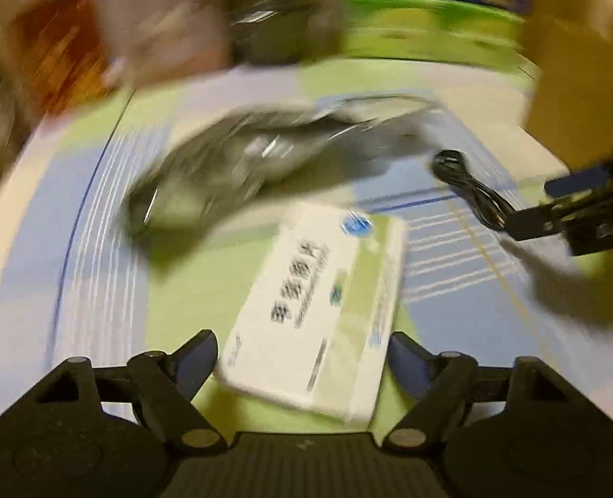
[request] Distance of the spot at x=460, y=367 from the lens? Spell it out.
[reply] eighty-nine millimetres
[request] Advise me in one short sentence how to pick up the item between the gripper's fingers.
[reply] Grip the small box gently by its opposite sides so it doesn't get crushed.
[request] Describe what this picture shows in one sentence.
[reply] A black gripper is positioned around a small white and green box on a checked tablecloth, with a crumpled silvery object, a bundled black cable and other blurry items around it.
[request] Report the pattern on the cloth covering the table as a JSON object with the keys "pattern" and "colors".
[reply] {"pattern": "checked with thin stripes", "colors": ["blue", "green", "cream", "white"]}
[request] quick q: the spot at x=31, y=256 farther from cam than the spot at x=60, y=111? Yes or no?
[reply] no
[request] how far is the spot at x=460, y=367 from the checked tablecloth seen at x=88, y=254 in real life
Spell it out.
[reply] two hundred forty-one millimetres
[request] What distance is the spot at x=157, y=408 from the camera at? Spell it out.
[reply] seventy millimetres
